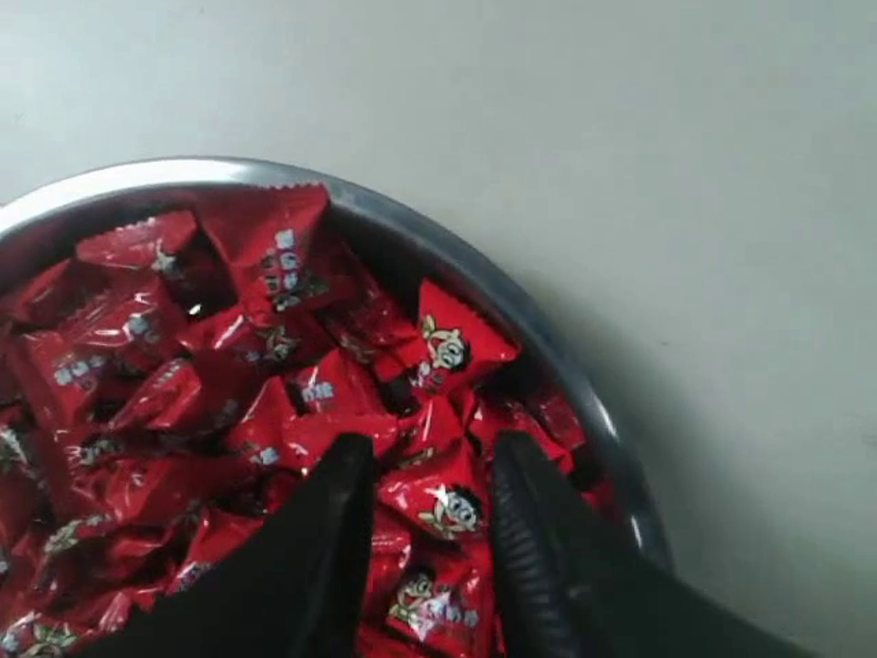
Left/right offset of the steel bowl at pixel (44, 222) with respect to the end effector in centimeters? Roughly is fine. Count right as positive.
-10
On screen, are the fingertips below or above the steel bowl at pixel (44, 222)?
below
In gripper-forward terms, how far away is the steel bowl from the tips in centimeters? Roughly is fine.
7
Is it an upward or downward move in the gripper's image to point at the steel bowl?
up
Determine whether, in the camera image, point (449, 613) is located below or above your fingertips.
below
